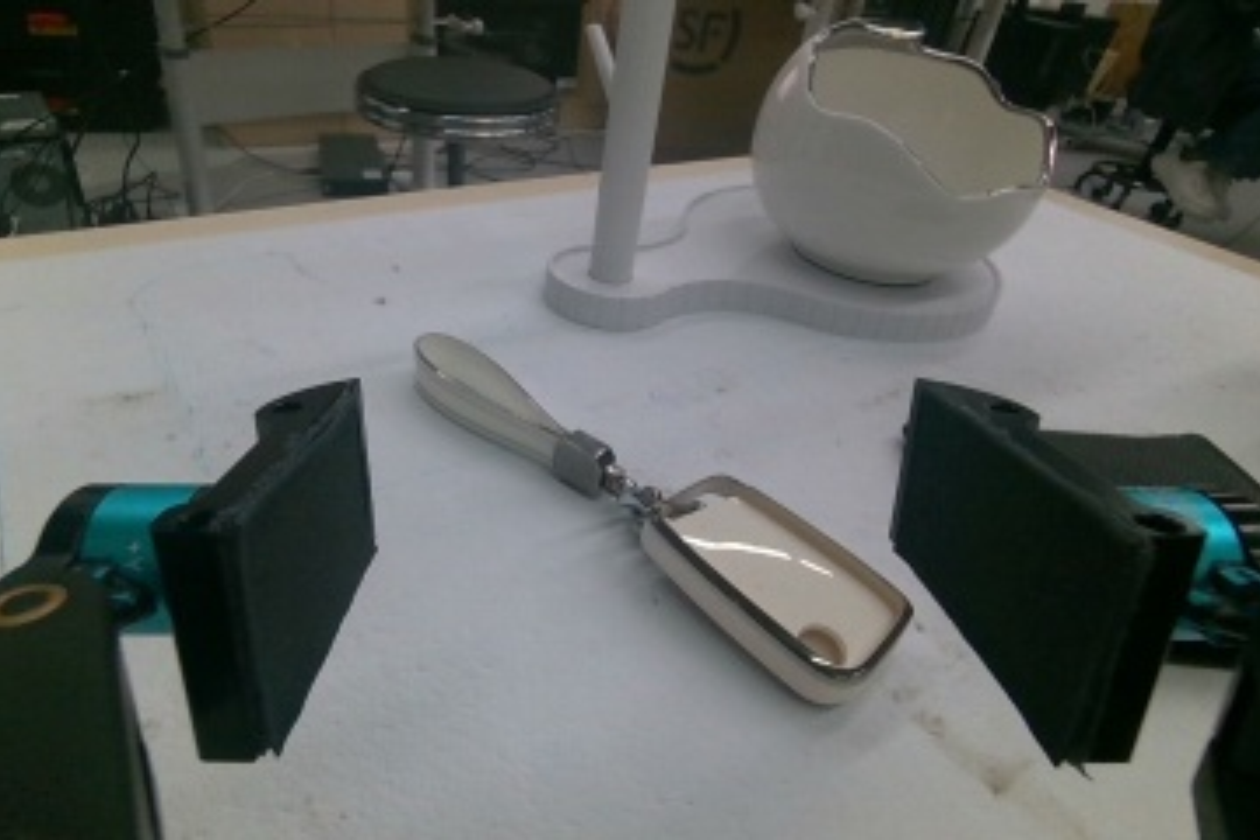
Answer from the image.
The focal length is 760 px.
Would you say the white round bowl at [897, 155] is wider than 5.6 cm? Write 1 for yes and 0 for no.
1
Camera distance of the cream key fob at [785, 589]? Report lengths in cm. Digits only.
19.6
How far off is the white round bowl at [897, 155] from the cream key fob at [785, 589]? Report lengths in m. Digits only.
0.206
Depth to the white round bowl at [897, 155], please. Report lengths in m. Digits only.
0.310
